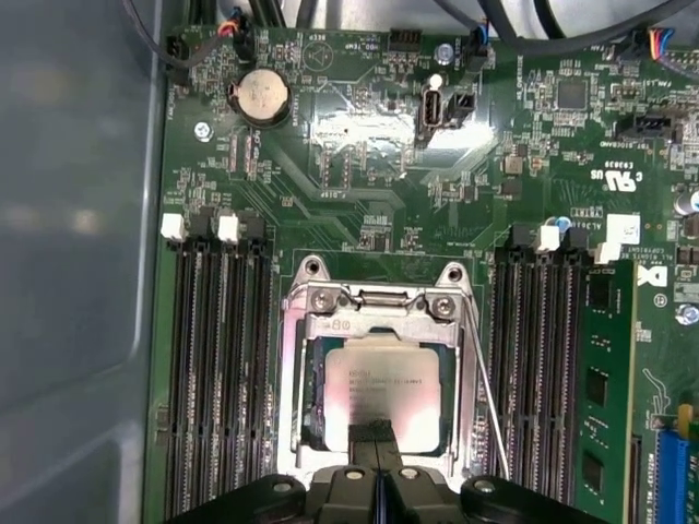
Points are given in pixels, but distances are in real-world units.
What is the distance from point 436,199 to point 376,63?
0.195 ft

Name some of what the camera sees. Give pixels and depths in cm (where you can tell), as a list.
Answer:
- cpu cover (333,325): 16.4 cm
- wire locking lever (486,382)

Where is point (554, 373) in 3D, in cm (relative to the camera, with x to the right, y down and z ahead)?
(7.9, 4.1, 16.5)

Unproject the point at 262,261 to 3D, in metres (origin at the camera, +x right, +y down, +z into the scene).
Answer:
(-0.033, -0.002, 0.168)

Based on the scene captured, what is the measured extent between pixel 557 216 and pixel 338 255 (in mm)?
88

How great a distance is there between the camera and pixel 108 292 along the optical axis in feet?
0.473

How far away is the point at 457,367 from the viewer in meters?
0.166

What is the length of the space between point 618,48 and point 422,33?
0.256 ft

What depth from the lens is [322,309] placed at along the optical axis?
164 mm

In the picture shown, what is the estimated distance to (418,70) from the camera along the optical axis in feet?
0.567

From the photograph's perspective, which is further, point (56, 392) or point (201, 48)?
point (201, 48)

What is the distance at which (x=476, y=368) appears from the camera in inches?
6.59

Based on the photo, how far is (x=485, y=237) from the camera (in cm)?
17.1

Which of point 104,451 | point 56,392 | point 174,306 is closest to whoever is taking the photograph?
point 56,392

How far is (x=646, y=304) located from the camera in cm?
17.0

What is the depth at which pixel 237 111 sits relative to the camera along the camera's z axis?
0.563ft

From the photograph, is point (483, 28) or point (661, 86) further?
point (661, 86)

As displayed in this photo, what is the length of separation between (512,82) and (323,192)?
0.287 ft
